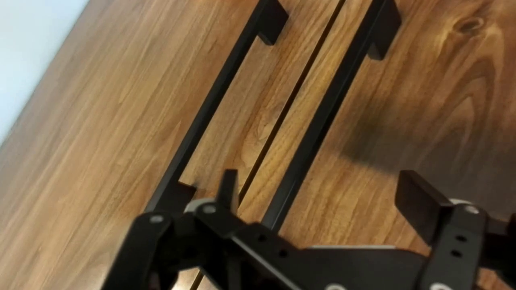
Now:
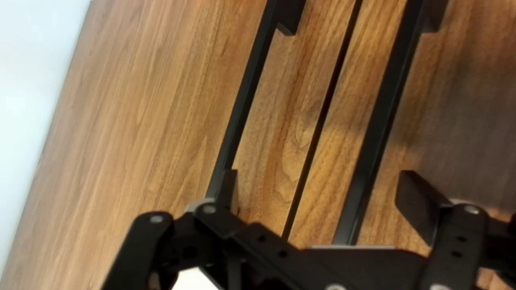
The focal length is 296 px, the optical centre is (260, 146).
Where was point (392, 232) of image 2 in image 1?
[318, 216]
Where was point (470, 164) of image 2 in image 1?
[387, 167]
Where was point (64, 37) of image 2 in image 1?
[65, 13]
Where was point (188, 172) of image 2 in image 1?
[157, 151]
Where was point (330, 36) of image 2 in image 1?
[301, 50]
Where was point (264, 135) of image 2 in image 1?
[231, 126]
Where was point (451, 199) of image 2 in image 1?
moved
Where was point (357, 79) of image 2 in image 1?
[315, 89]
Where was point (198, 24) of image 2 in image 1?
[193, 22]
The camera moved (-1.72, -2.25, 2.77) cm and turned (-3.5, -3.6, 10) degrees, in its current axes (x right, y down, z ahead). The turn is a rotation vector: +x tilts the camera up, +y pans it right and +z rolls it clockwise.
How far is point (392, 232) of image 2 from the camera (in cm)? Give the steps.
In image 1: (318, 216)
Lens distortion: small
Corrected for the turn = (318, 216) rotated by (3.5, 3.6, -10) degrees = (347, 185)
Disparity in y = 185 - 232 = -47 px
Pixels from centre = 185 - 146 = 39 px
Depth = (focal length * move down - pixels from centre * move ahead) / disparity = (296 * (-2.25) - 39 * 2.77) / (-47) = (-666 - 108.03) / (-47) = -774.03 / (-47) = 16.5 cm
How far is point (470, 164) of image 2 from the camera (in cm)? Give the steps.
In image 1: (387, 167)
Lens distortion: small
Corrected for the turn = (387, 167) rotated by (3.5, 3.6, -10) degrees = (410, 125)
Disparity in x = 410 - 470 = -60 px
Pixels from centre = 410 - 260 = 150 px
Depth = (focal length * move right - pixels from centre * move ahead) / disparity = (296 * (-1.72) - 150 * 2.77) / (-60) = (-509.12 - 415.5) / (-60) = -924.62 / (-60) = 15.4 cm
